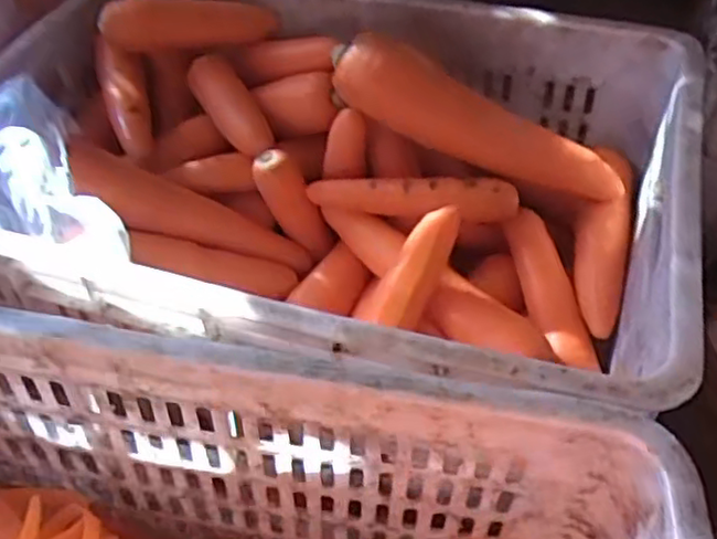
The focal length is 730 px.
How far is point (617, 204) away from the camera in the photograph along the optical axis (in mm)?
592

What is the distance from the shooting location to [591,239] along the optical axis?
598mm

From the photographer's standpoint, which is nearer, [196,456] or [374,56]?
[196,456]

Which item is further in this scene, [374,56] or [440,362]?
[374,56]

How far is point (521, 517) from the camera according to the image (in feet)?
1.32

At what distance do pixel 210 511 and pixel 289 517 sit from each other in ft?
0.17

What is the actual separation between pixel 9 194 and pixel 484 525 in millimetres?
366

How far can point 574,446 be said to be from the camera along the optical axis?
1.126 feet

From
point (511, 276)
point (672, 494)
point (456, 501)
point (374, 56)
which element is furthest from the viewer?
point (511, 276)

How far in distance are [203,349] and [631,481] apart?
210 mm

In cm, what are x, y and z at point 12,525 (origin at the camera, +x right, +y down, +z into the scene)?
(-20.2, 14.9, 42.9)

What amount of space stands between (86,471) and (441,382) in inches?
9.40

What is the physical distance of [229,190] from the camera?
0.62 meters

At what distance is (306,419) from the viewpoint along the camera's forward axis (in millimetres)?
362

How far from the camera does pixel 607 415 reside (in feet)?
1.10

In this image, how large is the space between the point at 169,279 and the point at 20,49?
289mm

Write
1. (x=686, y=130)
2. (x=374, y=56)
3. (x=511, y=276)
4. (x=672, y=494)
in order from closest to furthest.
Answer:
(x=672, y=494) → (x=686, y=130) → (x=374, y=56) → (x=511, y=276)

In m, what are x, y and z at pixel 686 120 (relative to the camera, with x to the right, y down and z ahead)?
(0.222, -0.100, 0.498)

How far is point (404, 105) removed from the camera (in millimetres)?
582

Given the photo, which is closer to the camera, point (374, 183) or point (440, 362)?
point (440, 362)

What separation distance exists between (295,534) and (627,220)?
0.35 m

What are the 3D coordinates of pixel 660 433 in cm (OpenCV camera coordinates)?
(13.4, 7.3, 32.6)

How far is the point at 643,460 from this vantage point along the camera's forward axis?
32.4 cm
